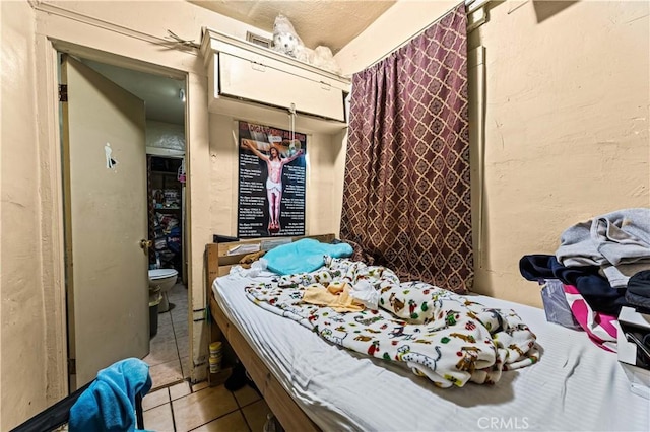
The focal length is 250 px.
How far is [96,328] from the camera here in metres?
1.57

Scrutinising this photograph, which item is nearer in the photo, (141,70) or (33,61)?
(33,61)

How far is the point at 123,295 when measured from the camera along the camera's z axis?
1.75 metres

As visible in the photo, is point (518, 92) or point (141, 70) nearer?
point (518, 92)

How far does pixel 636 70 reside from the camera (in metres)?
0.88

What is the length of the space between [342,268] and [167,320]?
2.13 m

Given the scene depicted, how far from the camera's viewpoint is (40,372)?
1251mm

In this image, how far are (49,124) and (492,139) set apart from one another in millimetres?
2268

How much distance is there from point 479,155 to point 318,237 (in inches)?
50.1

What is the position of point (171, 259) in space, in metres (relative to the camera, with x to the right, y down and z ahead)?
(-2.28, 0.64, 3.77)

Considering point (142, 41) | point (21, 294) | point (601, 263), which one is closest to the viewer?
point (601, 263)

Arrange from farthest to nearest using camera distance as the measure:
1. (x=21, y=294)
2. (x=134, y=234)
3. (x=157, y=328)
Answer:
(x=157, y=328) > (x=134, y=234) > (x=21, y=294)

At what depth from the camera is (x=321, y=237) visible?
2.13m

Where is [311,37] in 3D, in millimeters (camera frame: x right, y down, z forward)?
(-109, -1421, 2018)

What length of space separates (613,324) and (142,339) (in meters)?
2.59

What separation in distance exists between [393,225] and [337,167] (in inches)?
32.1

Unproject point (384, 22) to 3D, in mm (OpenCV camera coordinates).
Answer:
(411, -1340, 1763)

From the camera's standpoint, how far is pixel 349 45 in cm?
206

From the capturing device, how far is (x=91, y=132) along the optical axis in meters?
1.54

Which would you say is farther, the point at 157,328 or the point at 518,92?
the point at 157,328

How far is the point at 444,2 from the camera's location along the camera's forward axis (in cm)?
141

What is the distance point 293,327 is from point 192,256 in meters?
1.07

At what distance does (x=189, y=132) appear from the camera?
1.64 m
